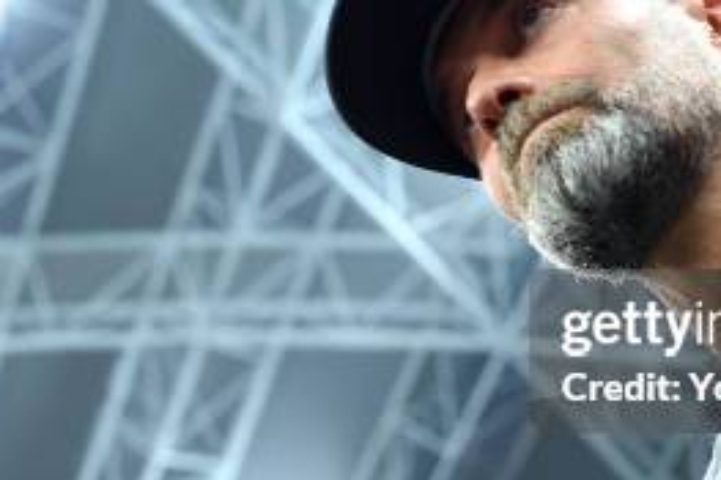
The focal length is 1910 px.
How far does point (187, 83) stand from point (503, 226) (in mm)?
2385

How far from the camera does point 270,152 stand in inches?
500

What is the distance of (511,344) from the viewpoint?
41.1 ft

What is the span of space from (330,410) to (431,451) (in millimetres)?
836

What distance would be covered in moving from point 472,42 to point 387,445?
12195 mm

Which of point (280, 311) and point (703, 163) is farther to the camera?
point (280, 311)

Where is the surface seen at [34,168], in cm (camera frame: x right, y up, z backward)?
(-227, 50, -1334)

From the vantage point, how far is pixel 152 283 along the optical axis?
13286 mm

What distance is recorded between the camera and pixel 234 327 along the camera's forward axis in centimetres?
1296

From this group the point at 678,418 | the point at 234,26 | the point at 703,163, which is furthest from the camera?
the point at 234,26

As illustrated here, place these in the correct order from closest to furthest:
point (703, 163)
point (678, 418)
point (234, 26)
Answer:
1. point (703, 163)
2. point (678, 418)
3. point (234, 26)

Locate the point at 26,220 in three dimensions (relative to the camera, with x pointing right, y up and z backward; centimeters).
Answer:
(-239, 14, -1367)

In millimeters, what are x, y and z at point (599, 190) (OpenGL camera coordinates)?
(231, 48, -1851)

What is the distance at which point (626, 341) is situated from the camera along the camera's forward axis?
2.68 metres

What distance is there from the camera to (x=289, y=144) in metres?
12.9

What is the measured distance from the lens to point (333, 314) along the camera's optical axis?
1281 centimetres

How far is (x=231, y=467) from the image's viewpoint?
574 inches

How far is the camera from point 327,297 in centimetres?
1342

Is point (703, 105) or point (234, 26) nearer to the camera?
point (703, 105)

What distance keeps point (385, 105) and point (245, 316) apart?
423 inches

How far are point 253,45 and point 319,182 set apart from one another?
1426mm

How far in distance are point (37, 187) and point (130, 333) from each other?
131cm

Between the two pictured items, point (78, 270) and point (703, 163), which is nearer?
point (703, 163)
